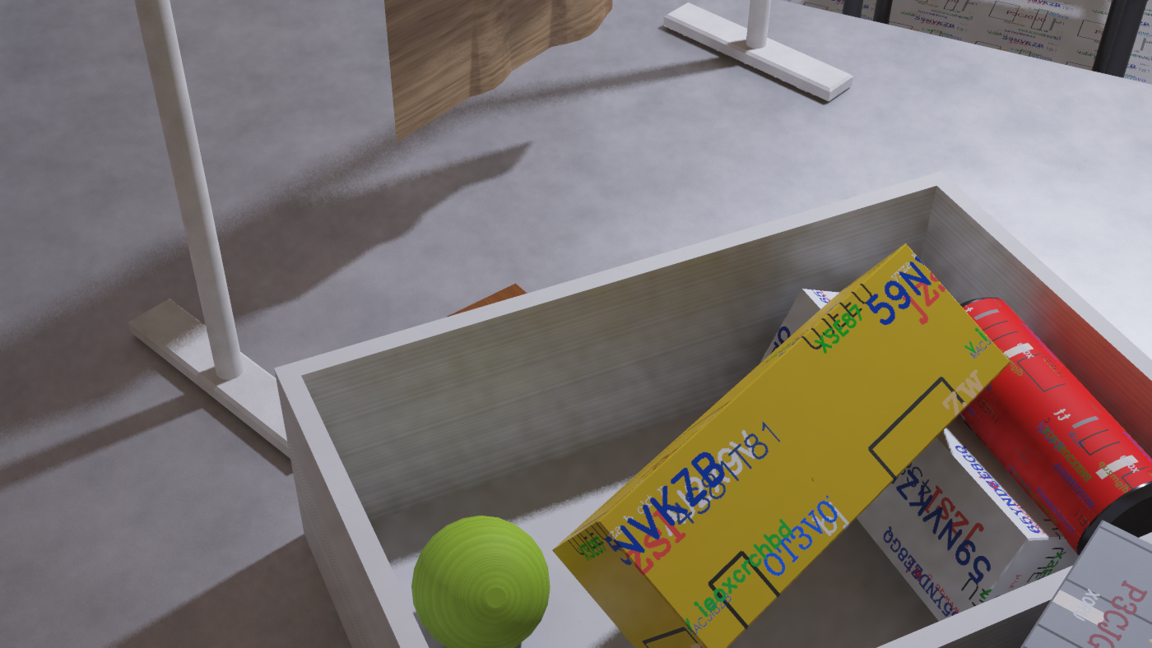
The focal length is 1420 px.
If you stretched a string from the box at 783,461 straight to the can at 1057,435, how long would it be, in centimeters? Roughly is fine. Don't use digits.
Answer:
Fourteen centimetres.
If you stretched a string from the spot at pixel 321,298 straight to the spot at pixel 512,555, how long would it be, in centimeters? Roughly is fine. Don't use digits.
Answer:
Twenty-nine centimetres.
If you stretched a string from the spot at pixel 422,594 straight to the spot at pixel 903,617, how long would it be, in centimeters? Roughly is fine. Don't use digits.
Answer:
Twenty-four centimetres.
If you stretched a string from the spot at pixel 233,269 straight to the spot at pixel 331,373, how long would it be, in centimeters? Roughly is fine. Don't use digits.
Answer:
Twenty-six centimetres.
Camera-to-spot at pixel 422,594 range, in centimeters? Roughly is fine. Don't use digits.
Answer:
Sixty-six centimetres.
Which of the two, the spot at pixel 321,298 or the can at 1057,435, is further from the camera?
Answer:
The spot at pixel 321,298.
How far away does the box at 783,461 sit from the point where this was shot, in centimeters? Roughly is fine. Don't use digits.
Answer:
Sixty centimetres.
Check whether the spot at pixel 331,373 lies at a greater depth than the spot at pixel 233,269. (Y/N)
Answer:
N.
